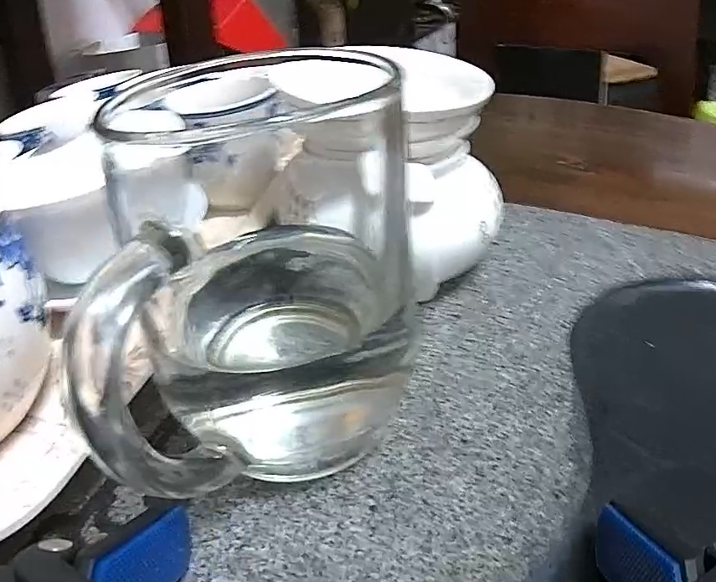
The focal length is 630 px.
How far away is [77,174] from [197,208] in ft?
0.376

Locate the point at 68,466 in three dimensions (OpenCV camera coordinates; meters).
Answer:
(-0.077, 0.044, 0.147)

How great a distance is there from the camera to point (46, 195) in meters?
0.195

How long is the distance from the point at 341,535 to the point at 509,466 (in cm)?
5.1

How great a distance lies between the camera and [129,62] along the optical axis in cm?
76.6

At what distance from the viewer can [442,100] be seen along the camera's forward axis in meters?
0.201

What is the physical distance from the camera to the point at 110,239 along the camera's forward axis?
21.3 cm

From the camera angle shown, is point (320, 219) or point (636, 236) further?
point (636, 236)

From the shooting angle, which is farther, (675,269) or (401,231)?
(675,269)

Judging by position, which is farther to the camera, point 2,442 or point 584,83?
point 584,83

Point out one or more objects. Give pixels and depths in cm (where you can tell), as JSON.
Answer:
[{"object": "stone tray", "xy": [466, 373], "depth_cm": 19.8}, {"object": "glass pitcher", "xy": [256, 255]}]

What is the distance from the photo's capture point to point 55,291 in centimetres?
21.3

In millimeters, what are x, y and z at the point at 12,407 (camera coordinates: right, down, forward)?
(-107, 33, 168)

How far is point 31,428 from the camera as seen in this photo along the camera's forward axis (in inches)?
7.24

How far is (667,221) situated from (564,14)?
2.379 ft

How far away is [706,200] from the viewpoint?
29.8 cm

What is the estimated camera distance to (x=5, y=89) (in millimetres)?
824

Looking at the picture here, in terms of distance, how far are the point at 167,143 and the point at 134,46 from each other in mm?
1022
